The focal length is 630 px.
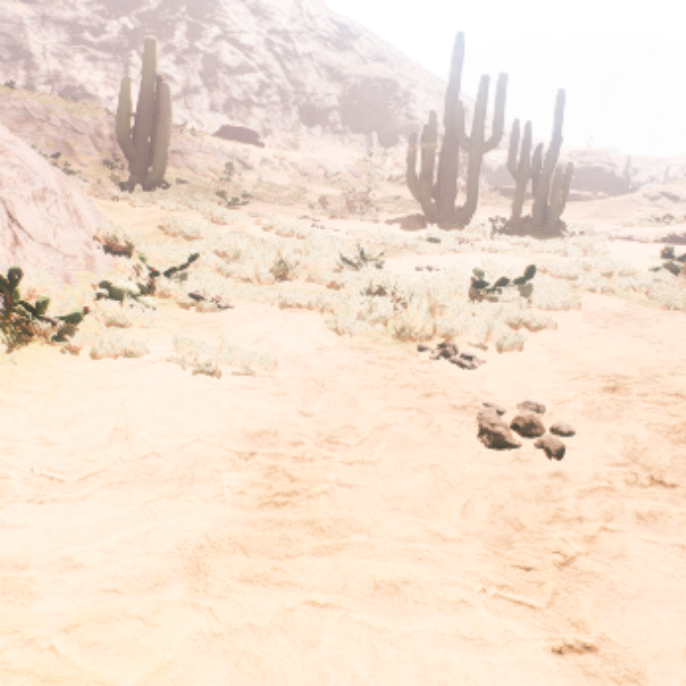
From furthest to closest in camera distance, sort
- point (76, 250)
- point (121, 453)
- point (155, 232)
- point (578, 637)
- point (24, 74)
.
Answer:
point (24, 74), point (155, 232), point (76, 250), point (121, 453), point (578, 637)

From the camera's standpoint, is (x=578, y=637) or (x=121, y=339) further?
(x=121, y=339)

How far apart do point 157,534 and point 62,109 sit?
26306mm

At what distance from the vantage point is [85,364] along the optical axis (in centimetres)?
441

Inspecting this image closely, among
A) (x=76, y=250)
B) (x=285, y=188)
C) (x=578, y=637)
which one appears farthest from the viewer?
(x=285, y=188)

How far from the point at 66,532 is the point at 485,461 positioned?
206 cm

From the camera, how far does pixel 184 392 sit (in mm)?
3986

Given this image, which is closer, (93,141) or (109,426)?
(109,426)

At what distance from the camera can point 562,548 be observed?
2.59 meters

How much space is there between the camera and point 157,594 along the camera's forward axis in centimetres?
191

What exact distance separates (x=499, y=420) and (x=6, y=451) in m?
2.57

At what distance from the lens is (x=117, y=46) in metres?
46.6

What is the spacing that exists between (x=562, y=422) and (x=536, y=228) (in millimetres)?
14571

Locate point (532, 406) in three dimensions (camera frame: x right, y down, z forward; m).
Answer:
(1.25, 0.41, 4.17)

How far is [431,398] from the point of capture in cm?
430

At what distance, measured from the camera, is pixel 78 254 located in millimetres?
6871

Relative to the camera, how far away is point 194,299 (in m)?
6.35

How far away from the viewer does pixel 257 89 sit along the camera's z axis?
47.0m

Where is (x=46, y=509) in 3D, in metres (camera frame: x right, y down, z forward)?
(-1.16, 0.65, 2.51)

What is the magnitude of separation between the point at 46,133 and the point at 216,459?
76.1 ft

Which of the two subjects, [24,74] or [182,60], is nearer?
[24,74]

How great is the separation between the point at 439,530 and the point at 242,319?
3.76m

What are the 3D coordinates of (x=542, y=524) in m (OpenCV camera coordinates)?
(0.87, 0.79, 2.79)
